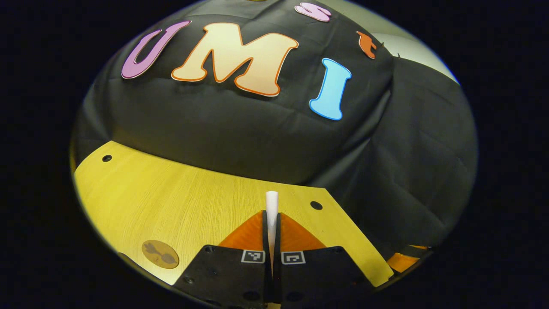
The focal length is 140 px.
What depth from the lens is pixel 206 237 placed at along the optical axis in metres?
0.236

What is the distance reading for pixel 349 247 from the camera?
0.305 metres

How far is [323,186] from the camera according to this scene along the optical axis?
702 mm

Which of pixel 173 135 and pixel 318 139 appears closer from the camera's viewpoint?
pixel 173 135

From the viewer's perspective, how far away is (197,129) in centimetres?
40.4

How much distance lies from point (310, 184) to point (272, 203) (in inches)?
23.84

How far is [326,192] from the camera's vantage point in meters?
0.652

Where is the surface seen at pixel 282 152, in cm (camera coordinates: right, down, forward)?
(3.2, -1.9, 54.9)

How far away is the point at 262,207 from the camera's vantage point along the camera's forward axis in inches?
16.62

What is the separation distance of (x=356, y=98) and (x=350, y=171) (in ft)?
1.461

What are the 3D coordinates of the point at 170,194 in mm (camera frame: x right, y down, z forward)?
(-296, 124, 299)

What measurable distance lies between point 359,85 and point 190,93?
0.713 metres

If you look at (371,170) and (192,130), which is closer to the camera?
(192,130)

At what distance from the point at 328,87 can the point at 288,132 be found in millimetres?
275

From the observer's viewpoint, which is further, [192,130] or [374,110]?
[374,110]

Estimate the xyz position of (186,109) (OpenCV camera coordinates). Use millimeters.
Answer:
(-282, -170, 354)

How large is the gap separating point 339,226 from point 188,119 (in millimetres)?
692

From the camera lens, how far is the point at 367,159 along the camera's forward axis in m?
0.643

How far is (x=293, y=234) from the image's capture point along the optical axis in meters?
0.095

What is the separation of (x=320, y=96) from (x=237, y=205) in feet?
1.749

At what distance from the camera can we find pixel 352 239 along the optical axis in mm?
348
